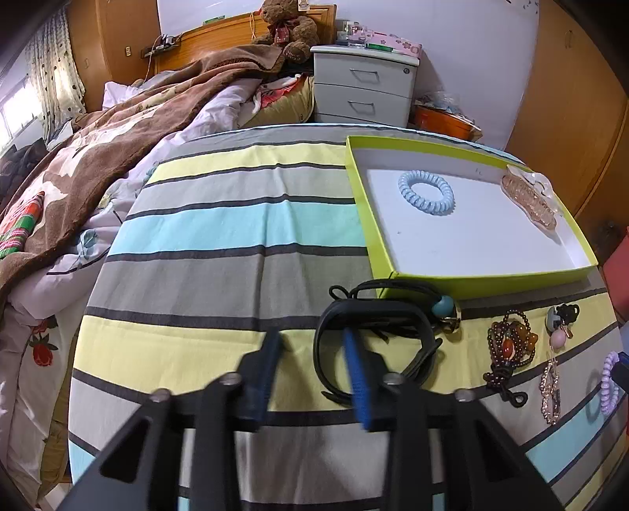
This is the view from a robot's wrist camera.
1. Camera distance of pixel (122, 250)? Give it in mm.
161 mm.
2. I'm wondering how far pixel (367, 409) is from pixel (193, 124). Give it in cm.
58.0 cm.
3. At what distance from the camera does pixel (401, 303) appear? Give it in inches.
4.5 in.
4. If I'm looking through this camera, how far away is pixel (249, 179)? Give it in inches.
8.1 in.
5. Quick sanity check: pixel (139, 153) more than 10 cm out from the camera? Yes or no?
Yes.
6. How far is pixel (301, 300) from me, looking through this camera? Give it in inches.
5.4 in.
